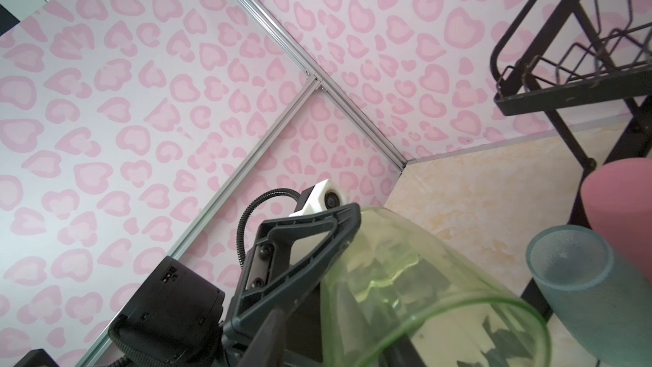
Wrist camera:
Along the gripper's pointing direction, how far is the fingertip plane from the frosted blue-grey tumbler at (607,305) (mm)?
approx. 68 mm
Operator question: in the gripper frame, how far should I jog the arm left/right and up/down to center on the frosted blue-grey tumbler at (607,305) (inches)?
right 8.5 in and down 3.2 in
